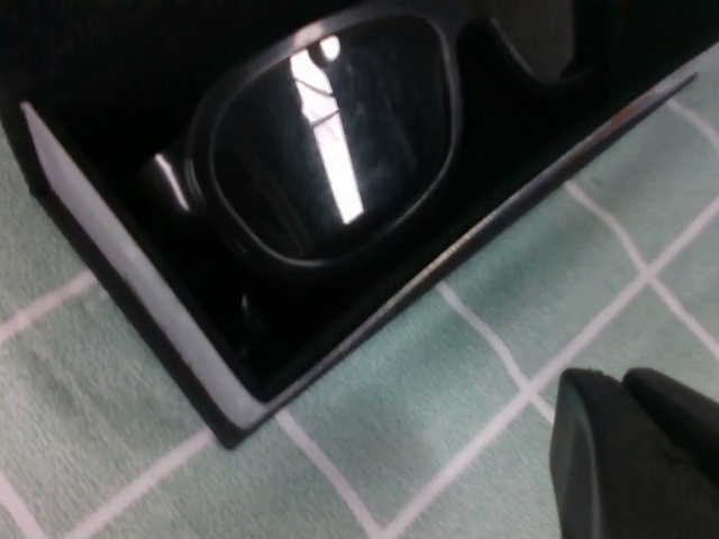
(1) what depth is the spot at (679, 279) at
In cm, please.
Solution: About 16.0 cm.
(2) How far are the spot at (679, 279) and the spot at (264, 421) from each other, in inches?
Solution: About 4.0 in.
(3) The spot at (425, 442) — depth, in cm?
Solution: About 13.2 cm.
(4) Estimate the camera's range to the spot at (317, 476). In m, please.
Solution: About 0.125 m.
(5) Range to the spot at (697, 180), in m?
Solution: About 0.171 m.
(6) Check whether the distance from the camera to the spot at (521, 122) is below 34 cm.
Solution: Yes.
